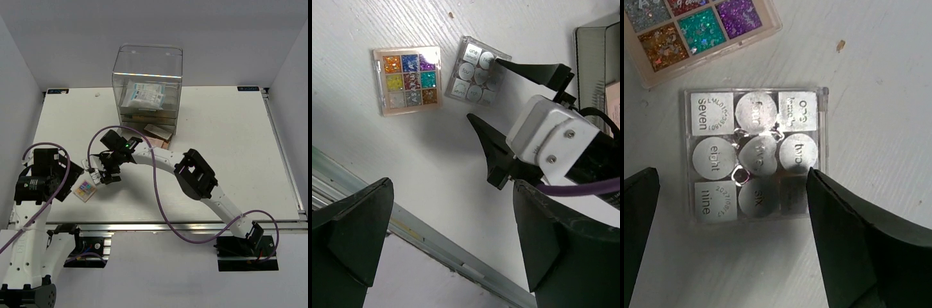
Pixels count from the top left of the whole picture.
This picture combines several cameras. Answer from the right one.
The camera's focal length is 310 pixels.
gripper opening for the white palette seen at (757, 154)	7.1 cm
